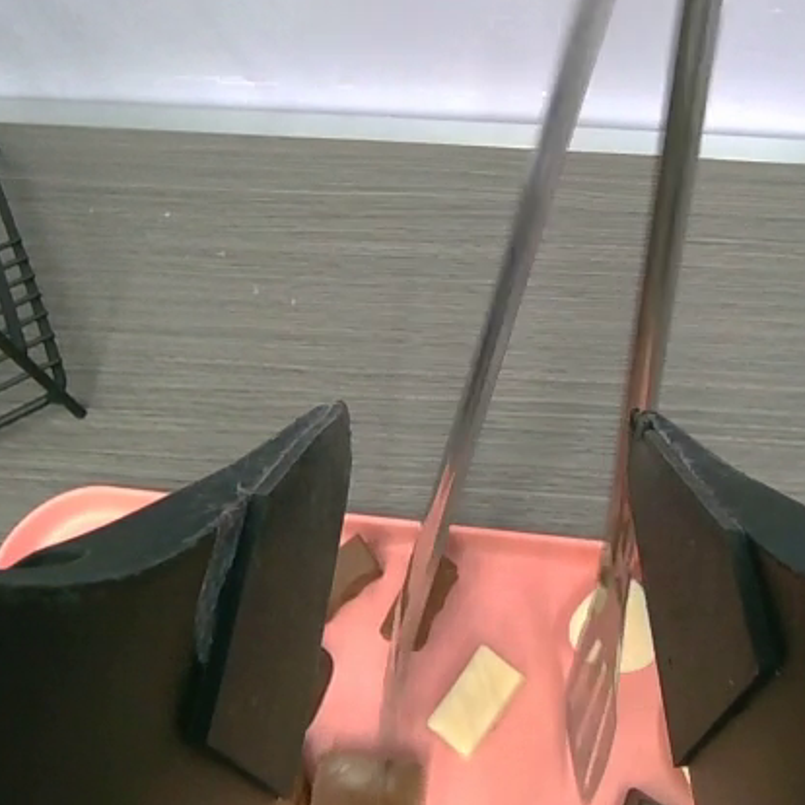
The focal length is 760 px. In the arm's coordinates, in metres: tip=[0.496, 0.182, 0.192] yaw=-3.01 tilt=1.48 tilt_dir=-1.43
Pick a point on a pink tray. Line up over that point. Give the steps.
Pink tray: pixel (516, 597)
Spot straight below the gripper: (506, 636)
Error right in the image ≈ 0.003 m
Error up in the image ≈ 0.015 m
Image right, in the arm's axes = (cos(yaw), sin(yaw)) = (cos(-3.01), sin(-3.01)) = (-0.991, -0.131)
Image up, in the arm's axes = (-sin(yaw), cos(yaw)) = (0.131, -0.991)
Move = error right · image right + error up · image up = 0.003 · (-0.991, -0.131) + 0.015 · (0.131, -0.991) = (-0.001, -0.015) m
Target = tip + move = (0.496, 0.182) + (-0.001, -0.015) = (0.495, 0.167) m
Distance to move = √((-0.001)² + (-0.015)²) = 0.015 m
Lined up to begin with (within 0.02 m)? 0.015 < 0.02, so yes
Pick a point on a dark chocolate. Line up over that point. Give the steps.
Dark chocolate: pixel (446, 574)
Spot straight below the gripper: (506, 636)
Error right in the image ≈ -0.023 m
Error up in the image ≈ 0.019 m
Image right, in the arm's axes = (cos(yaw), sin(yaw)) = (cos(-3.01), sin(-3.01)) = (-0.991, -0.131)
Image up, in the arm's axes = (-sin(yaw), cos(yaw)) = (0.131, -0.991)
Move = error right · image right + error up · image up = -0.023 · (-0.991, -0.131) + 0.019 · (0.131, -0.991) = (0.025, -0.016) m
Target = tip + move = (0.496, 0.182) + (0.025, -0.016) = (0.521, 0.166) m
Distance to move = √(0.025² + (-0.016)²) = 0.030 m
Lined up to begin with (within 0.02 m)? 0.030 ≥ 0.02, so no
